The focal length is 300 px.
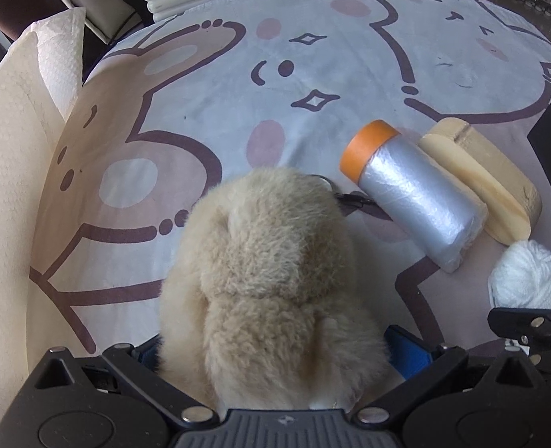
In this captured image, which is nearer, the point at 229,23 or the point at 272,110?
the point at 272,110

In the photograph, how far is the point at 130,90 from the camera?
0.286 metres

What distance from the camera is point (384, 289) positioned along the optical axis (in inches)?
6.41

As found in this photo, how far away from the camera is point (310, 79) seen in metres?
0.238

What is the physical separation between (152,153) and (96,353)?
0.168 metres

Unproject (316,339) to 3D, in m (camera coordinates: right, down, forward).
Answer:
(0.014, 0.039, 0.095)

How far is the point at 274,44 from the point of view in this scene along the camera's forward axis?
0.269 metres

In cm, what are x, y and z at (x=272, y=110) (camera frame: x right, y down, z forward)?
(-0.3, -9.1, 22.9)

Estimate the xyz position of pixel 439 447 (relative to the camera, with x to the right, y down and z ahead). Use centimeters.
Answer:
(3.3, 4.3, 4.0)

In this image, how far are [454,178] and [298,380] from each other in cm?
13.8

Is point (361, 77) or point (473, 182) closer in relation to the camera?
point (473, 182)

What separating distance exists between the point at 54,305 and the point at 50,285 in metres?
0.021

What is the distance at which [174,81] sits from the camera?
0.272 meters

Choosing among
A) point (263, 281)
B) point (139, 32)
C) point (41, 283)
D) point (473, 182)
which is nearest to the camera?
point (263, 281)

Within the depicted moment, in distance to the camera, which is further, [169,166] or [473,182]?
[169,166]

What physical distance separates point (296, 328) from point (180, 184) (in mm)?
158

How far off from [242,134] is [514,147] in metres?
0.229

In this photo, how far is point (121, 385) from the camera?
7.0 centimetres

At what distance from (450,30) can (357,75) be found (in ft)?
0.574

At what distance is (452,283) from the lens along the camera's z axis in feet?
0.514

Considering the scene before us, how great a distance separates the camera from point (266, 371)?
0.086 metres

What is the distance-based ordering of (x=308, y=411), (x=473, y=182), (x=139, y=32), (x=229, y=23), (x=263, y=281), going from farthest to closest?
(x=139, y=32), (x=229, y=23), (x=473, y=182), (x=263, y=281), (x=308, y=411)

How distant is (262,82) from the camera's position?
9.68 inches
